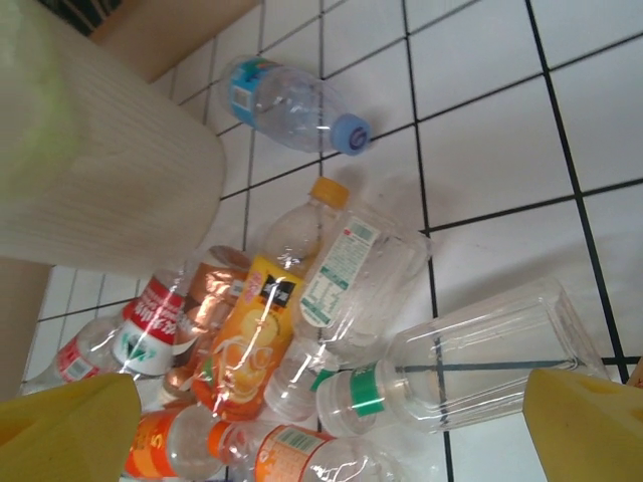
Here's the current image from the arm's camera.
Would the orange bottle need to move right to be level horizontally with the gripper, the gripper staying put?
a: Yes
b: No
a: Yes
Horizontally in the photo, is the path from the green label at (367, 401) to the orange bottle to the right or to the left?
a: right
b: left
b: left
Would advancing the gripper 20 centimeters along its pointing direction leave the fingertips short of the point level with the orange bottle?
a: Yes
b: No
b: No
